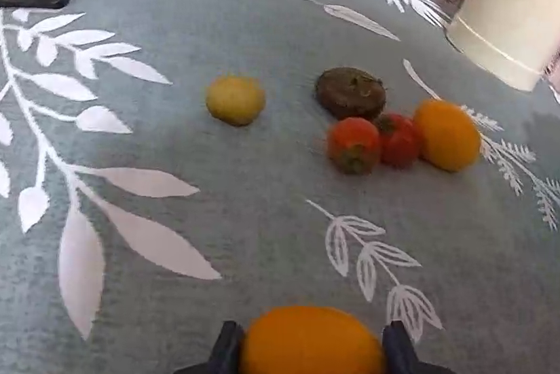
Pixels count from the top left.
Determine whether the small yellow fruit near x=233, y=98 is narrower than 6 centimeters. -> yes
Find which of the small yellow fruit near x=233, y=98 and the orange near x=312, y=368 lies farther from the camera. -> the small yellow fruit
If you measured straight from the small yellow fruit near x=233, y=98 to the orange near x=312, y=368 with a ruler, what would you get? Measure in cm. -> 13.9 centimeters
